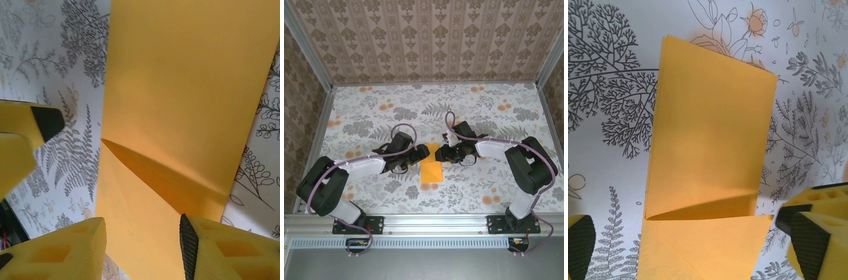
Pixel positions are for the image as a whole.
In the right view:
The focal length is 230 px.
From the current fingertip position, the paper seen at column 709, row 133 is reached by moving 11 mm to the right, 14 mm up and 59 mm forward.
